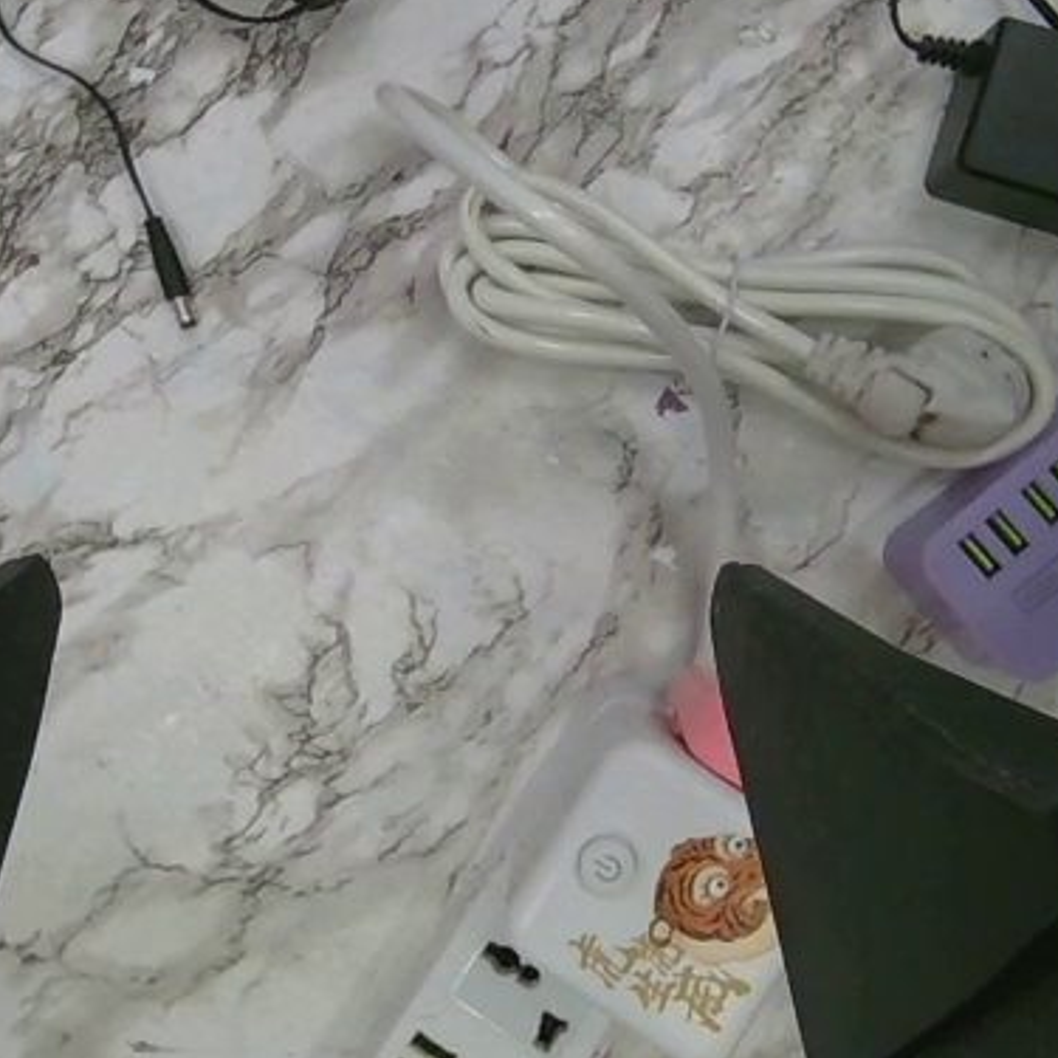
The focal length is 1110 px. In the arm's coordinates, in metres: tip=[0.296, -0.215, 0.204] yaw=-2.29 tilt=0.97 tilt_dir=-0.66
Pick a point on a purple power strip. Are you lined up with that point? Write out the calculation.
Purple power strip: at (1039, 551)
Spot straight below the gripper: (467, 566)
Offset right in the picture ≈ 0.155 m
Offset up in the picture ≈ 0.004 m
Picture right, in the arm's axes = (cos(yaw), sin(yaw)) = (cos(-2.29), sin(-2.29)) = (-0.659, -0.752)
Picture up, in the arm's axes = (-sin(yaw), cos(yaw)) = (0.752, -0.659)
Move = offset right * picture right + offset up * picture up = 0.155 * (-0.659, -0.752) + 0.004 * (0.752, -0.659) = (-0.099, -0.119) m
Target = tip + move = (0.296, -0.215) + (-0.099, -0.119) = (0.197, -0.334) m
Length of the move = sqrt((-0.099)^2 + (-0.119)^2) = 0.155 m
Lined up (within 0.02 m)? 0.155 >= 0.02, so no
